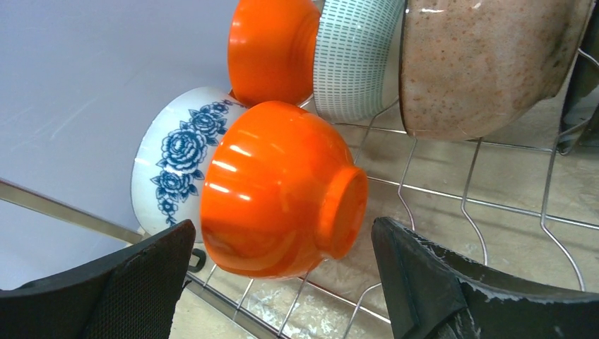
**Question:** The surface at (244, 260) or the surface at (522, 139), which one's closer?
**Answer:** surface at (244, 260)

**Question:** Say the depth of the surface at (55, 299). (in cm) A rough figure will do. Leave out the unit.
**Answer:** 6

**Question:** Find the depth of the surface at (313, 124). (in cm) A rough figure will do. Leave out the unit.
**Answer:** 17

